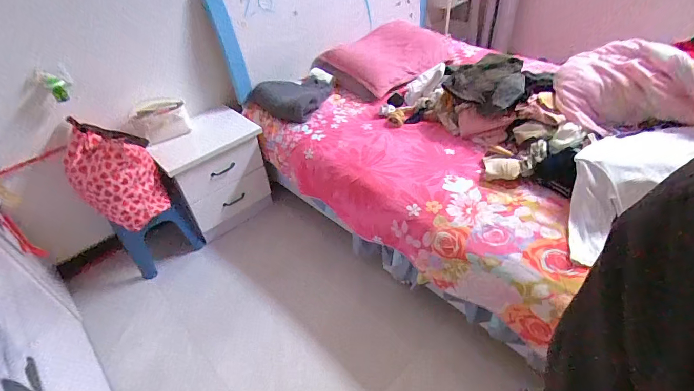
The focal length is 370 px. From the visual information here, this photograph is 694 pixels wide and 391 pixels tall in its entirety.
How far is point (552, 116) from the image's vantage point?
1.307 meters

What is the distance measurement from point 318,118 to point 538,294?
1120 mm

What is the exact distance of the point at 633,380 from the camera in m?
0.321

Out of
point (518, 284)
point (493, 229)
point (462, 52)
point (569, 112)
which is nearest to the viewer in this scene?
point (518, 284)

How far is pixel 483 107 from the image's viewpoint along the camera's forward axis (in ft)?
4.713

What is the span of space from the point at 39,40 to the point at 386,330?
1640mm

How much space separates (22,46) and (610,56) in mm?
2108

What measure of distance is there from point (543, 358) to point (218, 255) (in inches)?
55.78

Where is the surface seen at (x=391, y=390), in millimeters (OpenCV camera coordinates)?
(150, 657, 1237)

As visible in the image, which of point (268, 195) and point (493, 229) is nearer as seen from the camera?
point (493, 229)

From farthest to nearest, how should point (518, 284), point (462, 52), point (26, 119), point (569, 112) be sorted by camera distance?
point (462, 52) > point (26, 119) > point (569, 112) > point (518, 284)

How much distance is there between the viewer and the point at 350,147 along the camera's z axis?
5.022 ft

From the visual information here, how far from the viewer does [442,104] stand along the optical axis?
1.545m

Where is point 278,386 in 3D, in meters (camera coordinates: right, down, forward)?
(-0.237, 0.661, 1.269)

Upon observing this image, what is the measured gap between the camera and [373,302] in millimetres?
1428

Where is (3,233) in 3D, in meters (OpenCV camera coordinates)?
(-1.053, 0.115, 1.123)

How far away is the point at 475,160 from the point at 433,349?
0.708m

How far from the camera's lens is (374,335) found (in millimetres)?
1348

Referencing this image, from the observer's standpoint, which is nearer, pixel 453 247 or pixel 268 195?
pixel 453 247

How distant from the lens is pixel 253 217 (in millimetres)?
1847

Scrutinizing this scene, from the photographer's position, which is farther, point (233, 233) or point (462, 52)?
point (462, 52)

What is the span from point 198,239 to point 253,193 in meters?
0.338

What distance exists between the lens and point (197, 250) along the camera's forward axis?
68.35 inches
